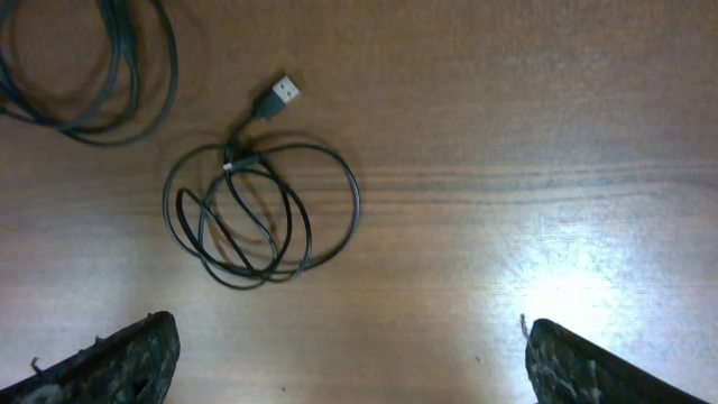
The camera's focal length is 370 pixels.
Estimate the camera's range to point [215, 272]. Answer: 301 millimeters
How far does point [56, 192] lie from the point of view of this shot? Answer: 286 millimeters
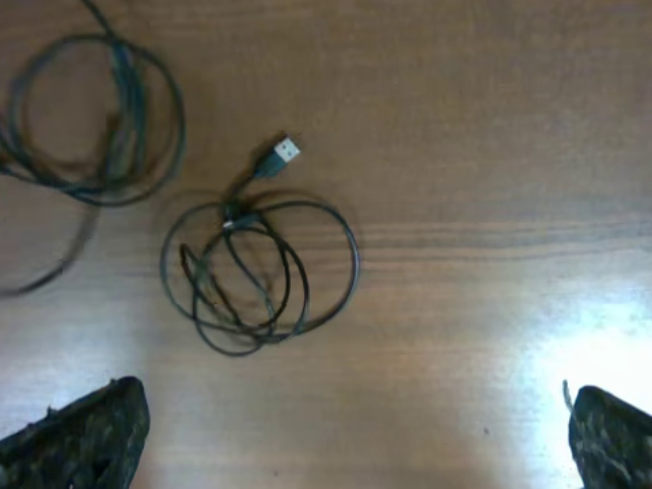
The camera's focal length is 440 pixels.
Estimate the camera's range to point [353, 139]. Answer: 293 millimeters
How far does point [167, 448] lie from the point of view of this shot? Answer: 398 millimeters
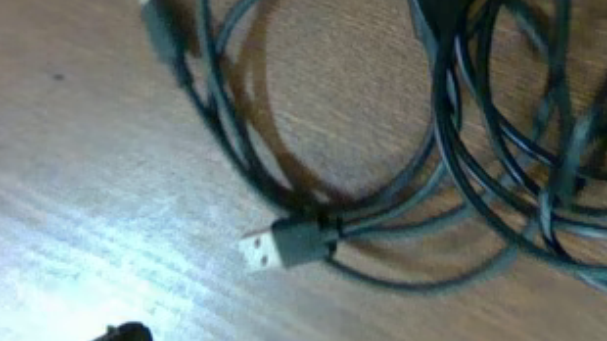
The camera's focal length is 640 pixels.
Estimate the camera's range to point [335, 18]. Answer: 210 millimeters
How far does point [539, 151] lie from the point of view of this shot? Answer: 171 millimeters
